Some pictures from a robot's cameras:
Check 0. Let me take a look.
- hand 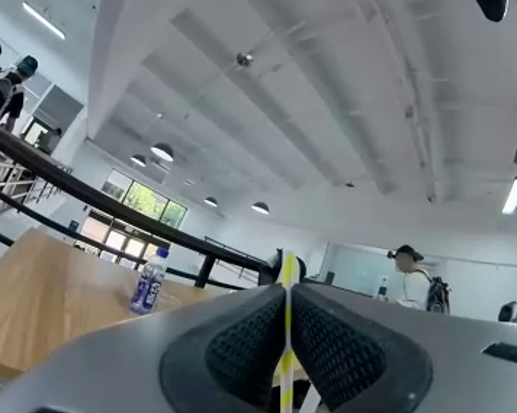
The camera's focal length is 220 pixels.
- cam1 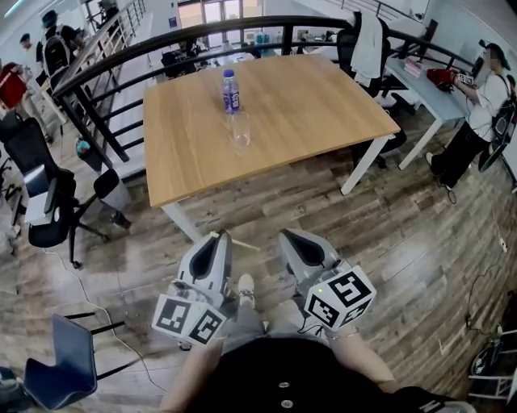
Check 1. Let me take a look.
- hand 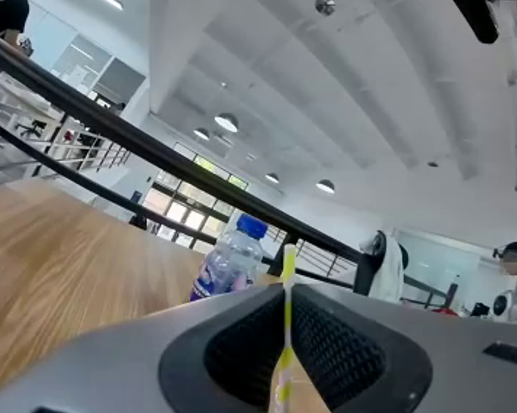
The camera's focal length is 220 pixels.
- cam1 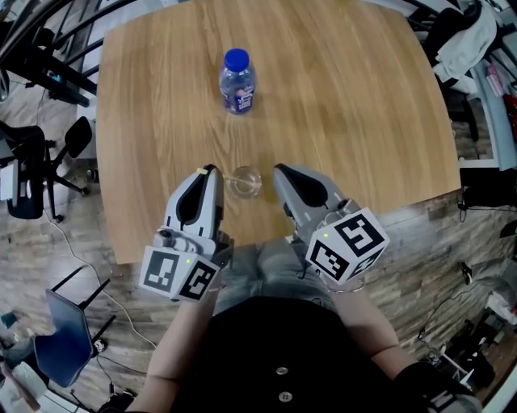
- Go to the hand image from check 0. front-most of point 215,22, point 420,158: point 215,22
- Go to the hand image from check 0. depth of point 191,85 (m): 4.38
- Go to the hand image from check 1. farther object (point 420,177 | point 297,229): point 420,177
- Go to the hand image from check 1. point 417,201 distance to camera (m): 4.81
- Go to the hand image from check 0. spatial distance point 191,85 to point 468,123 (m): 5.35
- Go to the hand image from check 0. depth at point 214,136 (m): 5.97
